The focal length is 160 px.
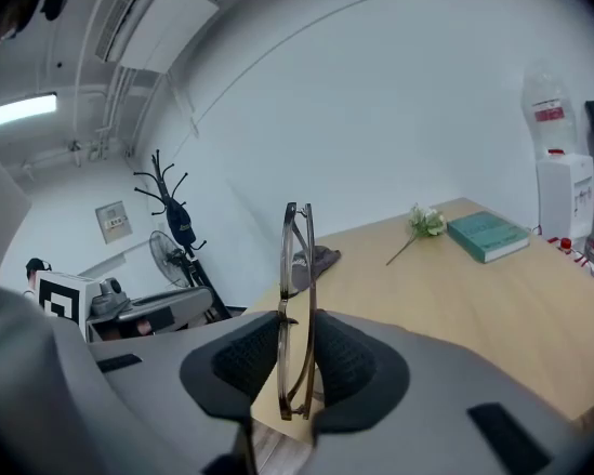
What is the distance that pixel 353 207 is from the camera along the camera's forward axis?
42.92 inches

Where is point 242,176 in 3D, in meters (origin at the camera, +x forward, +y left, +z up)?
(1.398, 0.495, 0.551)

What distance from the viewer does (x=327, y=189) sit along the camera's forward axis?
1124 mm

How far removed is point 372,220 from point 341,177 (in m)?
0.359

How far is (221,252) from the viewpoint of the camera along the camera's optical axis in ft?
6.432

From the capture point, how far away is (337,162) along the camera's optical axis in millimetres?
1025

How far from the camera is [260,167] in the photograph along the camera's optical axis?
128.8 cm

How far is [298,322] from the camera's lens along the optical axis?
441 mm

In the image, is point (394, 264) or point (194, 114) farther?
point (194, 114)

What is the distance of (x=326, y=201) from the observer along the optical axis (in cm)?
115.9

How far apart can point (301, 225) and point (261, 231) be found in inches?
17.17

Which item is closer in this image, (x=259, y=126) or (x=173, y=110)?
(x=259, y=126)

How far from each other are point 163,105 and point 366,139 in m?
2.775

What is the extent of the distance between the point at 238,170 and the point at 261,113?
543mm

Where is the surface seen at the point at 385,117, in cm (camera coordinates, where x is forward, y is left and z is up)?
(79.1, -54.8, 73.1)

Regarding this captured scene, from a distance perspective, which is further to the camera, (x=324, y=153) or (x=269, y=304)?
(x=324, y=153)

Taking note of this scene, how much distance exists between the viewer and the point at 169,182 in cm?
202.3

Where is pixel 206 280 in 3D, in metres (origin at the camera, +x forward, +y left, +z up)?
(1.150, 0.694, -0.337)

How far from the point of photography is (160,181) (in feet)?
3.238

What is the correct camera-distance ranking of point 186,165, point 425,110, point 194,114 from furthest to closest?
point 186,165, point 194,114, point 425,110

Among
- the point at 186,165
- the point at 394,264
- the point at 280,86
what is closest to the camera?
the point at 394,264

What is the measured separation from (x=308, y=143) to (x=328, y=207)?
1.576ft

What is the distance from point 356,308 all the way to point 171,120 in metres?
2.796
